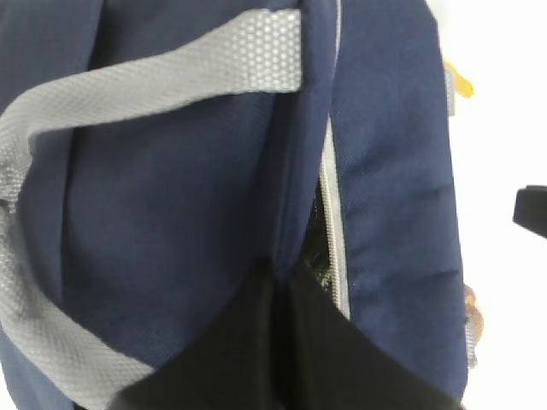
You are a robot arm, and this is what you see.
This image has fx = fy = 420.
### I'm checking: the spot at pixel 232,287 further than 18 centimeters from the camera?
No

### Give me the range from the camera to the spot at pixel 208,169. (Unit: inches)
Approximately 4.6 inches.

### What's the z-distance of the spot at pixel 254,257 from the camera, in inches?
It's roughly 4.6 inches from the lens.

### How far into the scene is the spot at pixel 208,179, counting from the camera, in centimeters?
Around 11.7 centimeters.

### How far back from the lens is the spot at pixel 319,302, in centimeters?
Close to 9.2 centimeters.

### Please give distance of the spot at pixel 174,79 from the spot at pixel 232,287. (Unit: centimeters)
It's about 6.0 centimeters.

